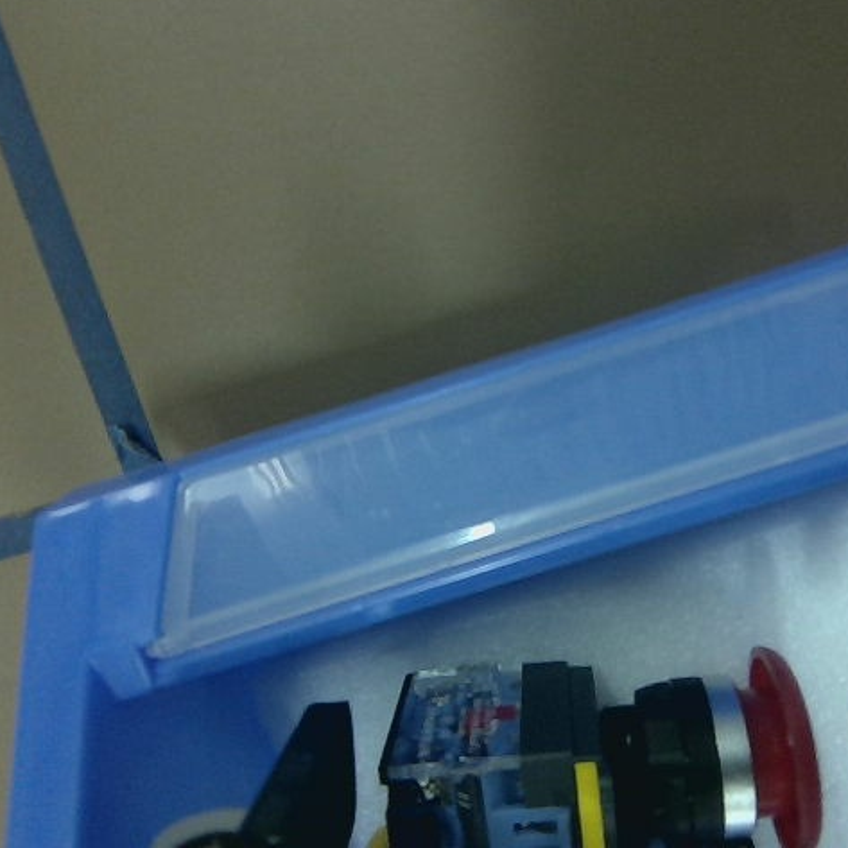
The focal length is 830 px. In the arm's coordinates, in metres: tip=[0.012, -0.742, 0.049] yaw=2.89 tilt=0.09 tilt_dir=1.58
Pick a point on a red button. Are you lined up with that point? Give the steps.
Red button: at (771, 770)
Where the gripper would land: (599, 718)
Error right in the picture ≈ 0.030 m
Error up in the picture ≈ -0.003 m
Picture right, in the arm's axes = (cos(yaw), sin(yaw)) = (cos(2.89), sin(2.89)) = (-0.969, 0.249)
Picture up, in the arm's axes = (-sin(yaw), cos(yaw)) = (-0.249, -0.969)
Move = error right * picture right + error up * picture up = 0.030 * (-0.969, 0.249) + (-0.003) * (-0.249, -0.969) = (-0.028, 0.010) m
New position = tip + move = (0.012, -0.742) + (-0.028, 0.010) = (-0.016, -0.732) m
Distance to move = sqrt((-0.028)^2 + 0.010^2) = 0.030 m
Lined up (within 0.02 m)? 0.030 >= 0.02, so no
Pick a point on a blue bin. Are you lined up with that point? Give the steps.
Blue bin: at (63, 703)
Where the gripper would land: (599, 718)
Error right in the picture ≈ -0.087 m
Error up in the picture ≈ 0.019 m
Picture right, in the arm's axes = (cos(yaw), sin(yaw)) = (cos(2.89), sin(2.89)) = (-0.969, 0.249)
Picture up, in the arm's axes = (-sin(yaw), cos(yaw)) = (-0.249, -0.969)
Move = error right * picture right + error up * picture up = -0.087 * (-0.969, 0.249) + 0.019 * (-0.249, -0.969) = (0.080, -0.040) m
New position = tip + move = (0.012, -0.742) + (0.080, -0.040) = (0.092, -0.782) m
Distance to move = sqrt(0.080^2 + (-0.040)^2) = 0.089 m
Lined up (within 0.02 m)? 0.089 >= 0.02, so no
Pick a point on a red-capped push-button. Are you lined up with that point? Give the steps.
Red-capped push-button: at (674, 777)
Where the gripper would land: (599, 718)
Error right in the picture ≈ 0.012 m
Error up in the picture ≈ -0.003 m
Picture right, in the arm's axes = (cos(yaw), sin(yaw)) = (cos(2.89), sin(2.89)) = (-0.969, 0.249)
Picture up, in the arm's axes = (-sin(yaw), cos(yaw)) = (-0.249, -0.969)
Move = error right * picture right + error up * picture up = 0.012 * (-0.969, 0.249) + (-0.003) * (-0.249, -0.969) = (-0.011, 0.006) m
New position = tip + move = (0.012, -0.742) + (-0.011, 0.006) = (0.001, -0.736) m
Distance to move = sqrt((-0.011)^2 + 0.006^2) = 0.013 m
Lined up (within 0.02 m)? 0.013 < 0.02, so yes
